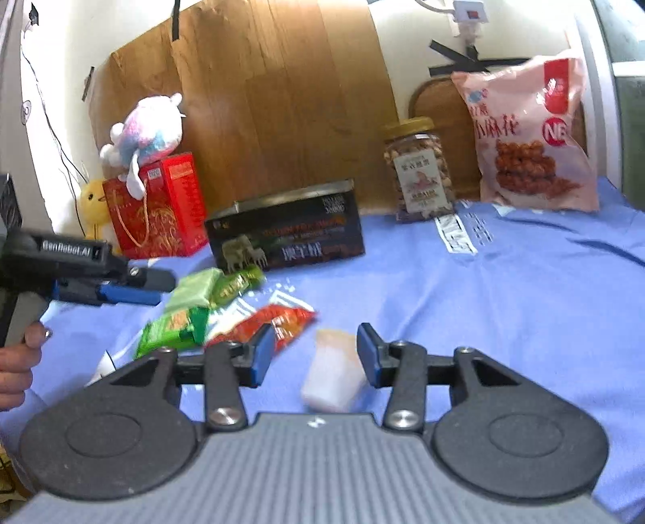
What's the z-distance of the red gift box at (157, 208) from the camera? 514 mm
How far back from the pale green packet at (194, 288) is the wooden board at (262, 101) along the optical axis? 174 mm
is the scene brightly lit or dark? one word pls Bright
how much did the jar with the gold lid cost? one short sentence I can't tell its price from the photo.
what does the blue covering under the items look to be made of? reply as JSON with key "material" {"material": "fabric"}
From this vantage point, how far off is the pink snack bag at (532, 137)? 307 mm
